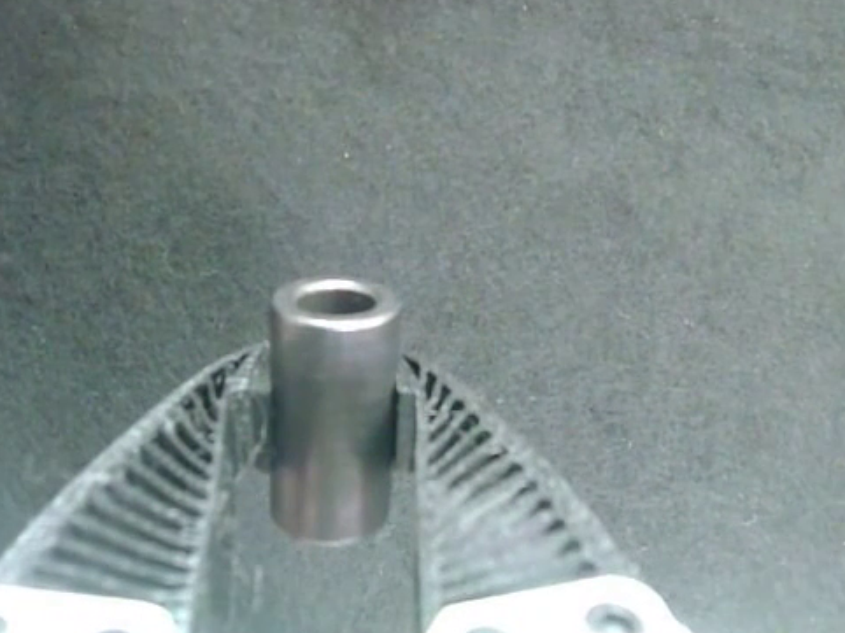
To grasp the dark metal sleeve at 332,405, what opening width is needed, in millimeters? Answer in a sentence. The width across the dark metal sleeve at 332,405 works out to 18 mm.
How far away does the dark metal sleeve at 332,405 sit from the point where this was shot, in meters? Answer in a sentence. From where the picture was taken, the dark metal sleeve at 332,405 is about 0.115 m away.
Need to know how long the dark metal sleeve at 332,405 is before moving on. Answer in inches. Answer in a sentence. The physical length of the dark metal sleeve at 332,405 comes to roughly 1.6 in.
